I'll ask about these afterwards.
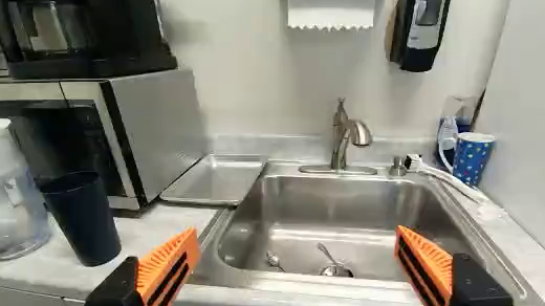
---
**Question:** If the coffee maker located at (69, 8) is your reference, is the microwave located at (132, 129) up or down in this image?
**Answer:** down

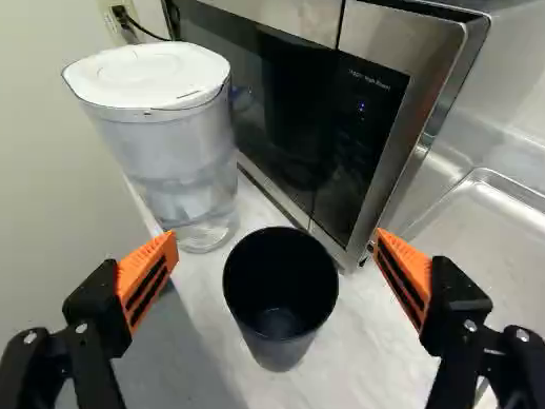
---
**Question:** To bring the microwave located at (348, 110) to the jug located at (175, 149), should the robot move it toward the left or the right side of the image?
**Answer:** left

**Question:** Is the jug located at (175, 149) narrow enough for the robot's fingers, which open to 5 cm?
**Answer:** No

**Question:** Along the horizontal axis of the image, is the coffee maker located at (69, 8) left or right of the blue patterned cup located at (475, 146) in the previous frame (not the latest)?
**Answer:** left

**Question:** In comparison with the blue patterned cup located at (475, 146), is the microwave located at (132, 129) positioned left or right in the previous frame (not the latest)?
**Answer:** left

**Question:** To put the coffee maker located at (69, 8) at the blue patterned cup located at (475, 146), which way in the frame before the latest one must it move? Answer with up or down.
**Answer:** down

